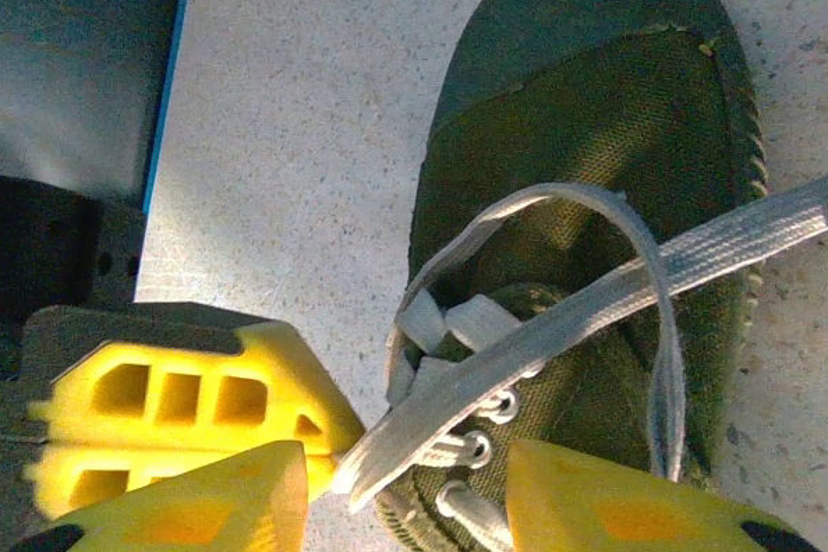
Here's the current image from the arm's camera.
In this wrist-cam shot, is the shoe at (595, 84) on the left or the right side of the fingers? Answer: Right
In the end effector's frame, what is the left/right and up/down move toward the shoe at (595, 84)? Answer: Right 4.3cm / up 5.4cm
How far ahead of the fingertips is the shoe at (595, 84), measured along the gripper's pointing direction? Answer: Approx. 6.0cm
